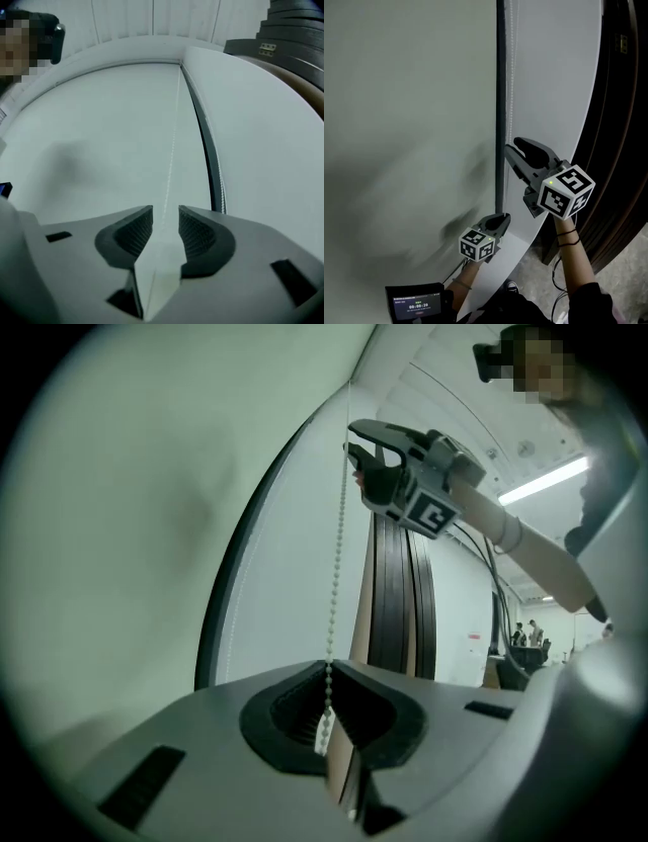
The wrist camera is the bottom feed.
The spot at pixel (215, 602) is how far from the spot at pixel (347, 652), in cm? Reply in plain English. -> Straight-line distance, the spot at pixel (347, 652) to the spot at pixel (215, 602): 25.5 cm.
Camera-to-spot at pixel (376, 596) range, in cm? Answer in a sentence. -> The spot at pixel (376, 596) has a depth from the camera of 40.2 cm.
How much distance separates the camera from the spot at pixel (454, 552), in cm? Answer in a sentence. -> The range from the camera to the spot at pixel (454, 552) is 223.8 cm.
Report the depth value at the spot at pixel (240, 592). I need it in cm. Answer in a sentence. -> The distance from the camera to the spot at pixel (240, 592) is 24.1 cm.
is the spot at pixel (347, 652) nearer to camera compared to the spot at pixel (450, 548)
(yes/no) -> Yes
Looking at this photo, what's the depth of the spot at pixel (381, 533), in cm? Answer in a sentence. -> The distance between the lens and the spot at pixel (381, 533) is 43.6 cm.
